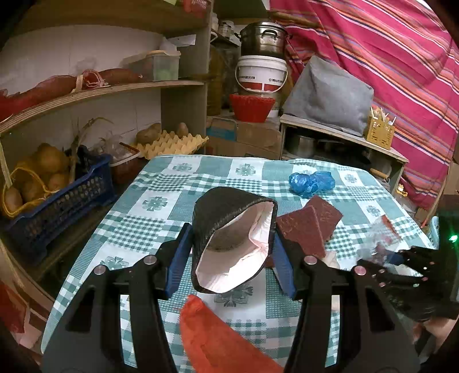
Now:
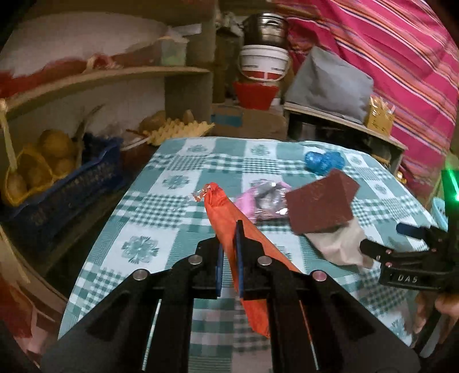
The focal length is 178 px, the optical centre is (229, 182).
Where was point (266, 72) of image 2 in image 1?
[263, 83]
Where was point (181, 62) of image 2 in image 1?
[174, 75]
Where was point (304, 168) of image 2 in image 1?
[289, 190]
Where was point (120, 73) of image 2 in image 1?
[109, 91]
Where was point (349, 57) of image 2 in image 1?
[349, 66]
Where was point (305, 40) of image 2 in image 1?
[304, 50]
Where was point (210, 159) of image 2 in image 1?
[192, 180]
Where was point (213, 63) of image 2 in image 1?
[207, 76]
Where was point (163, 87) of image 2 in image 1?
[159, 98]
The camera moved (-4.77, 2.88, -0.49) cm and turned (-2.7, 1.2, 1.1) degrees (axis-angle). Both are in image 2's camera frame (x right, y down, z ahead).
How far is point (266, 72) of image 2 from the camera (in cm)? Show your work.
Match in image 1: (263, 83)
Lens distortion: too large to triangulate
Estimated depth ≈ 85.3 cm
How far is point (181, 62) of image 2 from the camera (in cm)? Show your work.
Match in image 1: (174, 75)
Lens distortion: too large to triangulate
Estimated depth ≈ 56.4 cm
